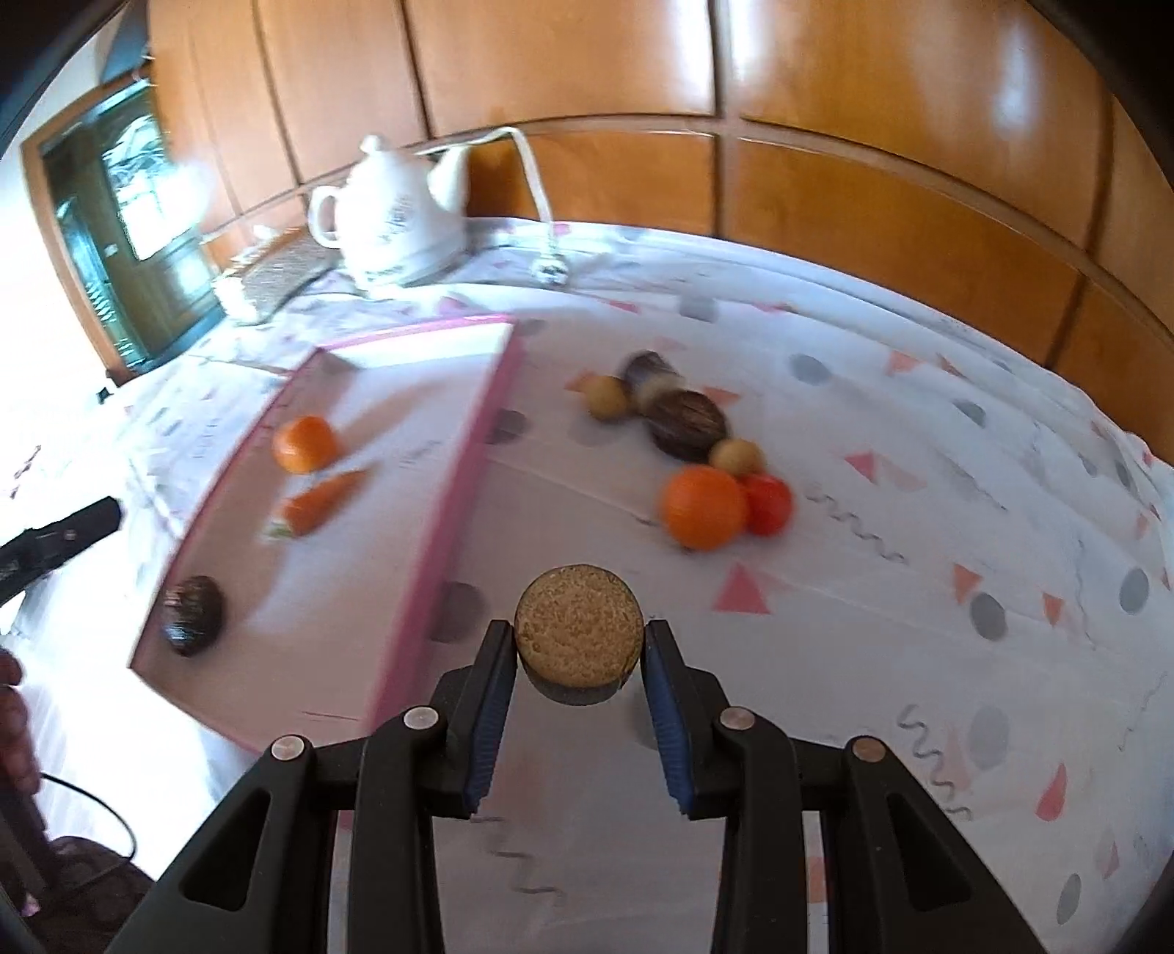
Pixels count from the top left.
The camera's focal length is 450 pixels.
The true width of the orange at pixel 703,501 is 3.7 centimetres.
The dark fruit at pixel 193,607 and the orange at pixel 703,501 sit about 27.2 centimetres from each other.
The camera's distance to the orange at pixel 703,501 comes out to 18.9 centimetres.
